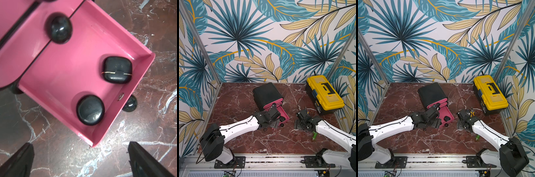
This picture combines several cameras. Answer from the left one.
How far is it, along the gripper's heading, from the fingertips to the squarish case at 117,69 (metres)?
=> 0.112 meters
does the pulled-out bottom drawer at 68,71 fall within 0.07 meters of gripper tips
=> No
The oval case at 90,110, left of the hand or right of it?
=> Right
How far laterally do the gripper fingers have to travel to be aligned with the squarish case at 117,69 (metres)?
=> Right 0.062 meters
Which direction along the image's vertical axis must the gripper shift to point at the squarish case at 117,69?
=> Up
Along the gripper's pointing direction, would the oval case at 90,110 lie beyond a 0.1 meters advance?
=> No
